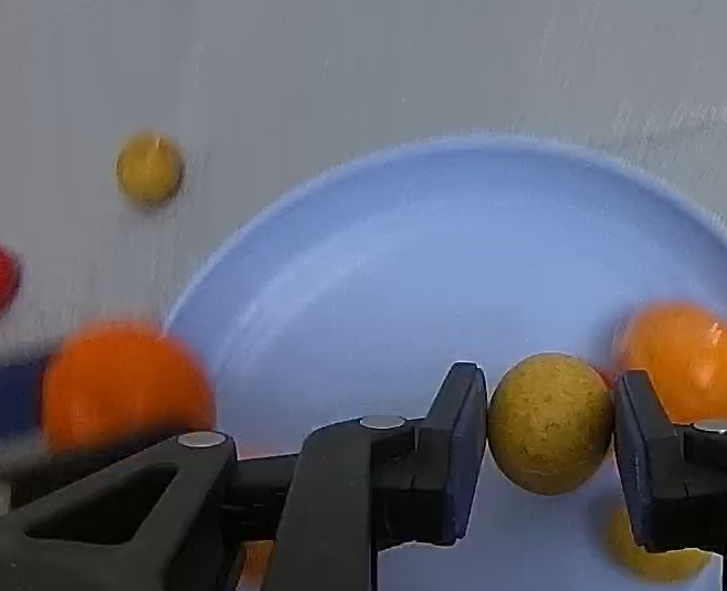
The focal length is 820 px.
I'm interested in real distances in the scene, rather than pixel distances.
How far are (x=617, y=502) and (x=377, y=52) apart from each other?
0.20 m

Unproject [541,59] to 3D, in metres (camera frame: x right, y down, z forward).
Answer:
(0.066, -0.089, 0.297)

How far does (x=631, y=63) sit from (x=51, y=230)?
249mm

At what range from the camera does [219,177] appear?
32.5 cm

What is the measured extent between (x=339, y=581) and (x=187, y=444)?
0.04 meters

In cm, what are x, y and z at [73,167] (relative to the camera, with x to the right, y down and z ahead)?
(-13.2, -5.3, 35.5)

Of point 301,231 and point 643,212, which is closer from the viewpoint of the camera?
point 643,212

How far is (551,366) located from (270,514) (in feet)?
0.20

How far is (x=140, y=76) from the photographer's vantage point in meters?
0.36

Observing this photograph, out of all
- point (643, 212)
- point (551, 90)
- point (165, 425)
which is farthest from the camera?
point (551, 90)

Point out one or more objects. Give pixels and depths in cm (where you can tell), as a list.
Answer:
- blue plate (472, 206): 26.6 cm
- small yellow fruit (652, 563)
- orange (687, 360): 19.9 cm
- yellow ball (549, 421): 12.9 cm

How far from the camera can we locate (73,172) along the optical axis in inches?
13.89

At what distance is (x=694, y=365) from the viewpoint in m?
0.20

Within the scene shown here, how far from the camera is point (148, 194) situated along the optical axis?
12.70 inches

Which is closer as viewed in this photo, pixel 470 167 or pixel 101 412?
pixel 101 412

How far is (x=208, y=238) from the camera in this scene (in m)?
0.31

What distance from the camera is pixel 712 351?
0.20m

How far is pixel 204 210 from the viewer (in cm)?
32.1
